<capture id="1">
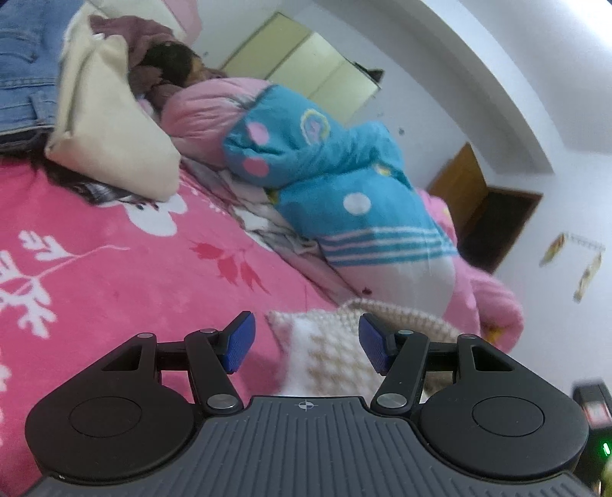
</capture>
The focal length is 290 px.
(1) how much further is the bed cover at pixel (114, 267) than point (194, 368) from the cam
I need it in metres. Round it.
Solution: 0.13 m
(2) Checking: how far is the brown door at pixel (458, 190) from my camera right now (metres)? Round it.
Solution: 2.44 m
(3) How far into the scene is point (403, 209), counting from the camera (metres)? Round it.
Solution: 0.61 m
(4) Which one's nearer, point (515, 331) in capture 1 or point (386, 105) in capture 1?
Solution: point (515, 331) in capture 1
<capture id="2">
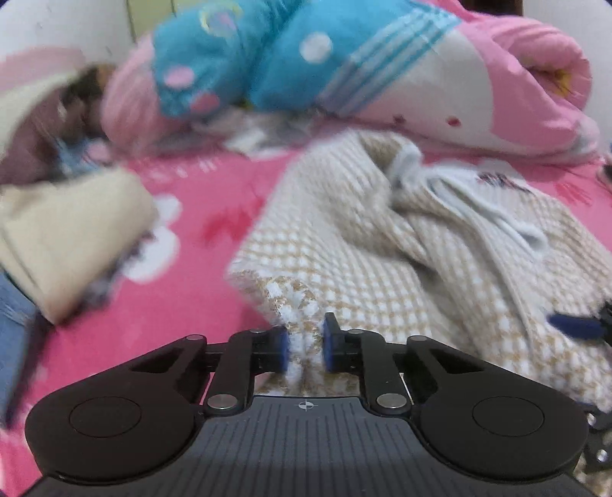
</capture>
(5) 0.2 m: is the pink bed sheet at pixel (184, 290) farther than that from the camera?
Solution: yep
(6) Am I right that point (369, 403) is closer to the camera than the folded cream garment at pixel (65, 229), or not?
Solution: yep
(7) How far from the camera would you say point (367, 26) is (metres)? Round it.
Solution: 0.35 m
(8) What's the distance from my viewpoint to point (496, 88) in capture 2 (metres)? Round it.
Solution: 0.31 m
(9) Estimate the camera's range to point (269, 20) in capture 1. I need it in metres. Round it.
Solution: 1.71 m
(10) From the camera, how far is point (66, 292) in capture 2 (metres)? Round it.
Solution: 0.25 m
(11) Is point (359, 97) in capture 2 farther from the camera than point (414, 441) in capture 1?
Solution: yep
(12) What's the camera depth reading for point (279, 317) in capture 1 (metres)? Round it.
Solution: 0.34 m
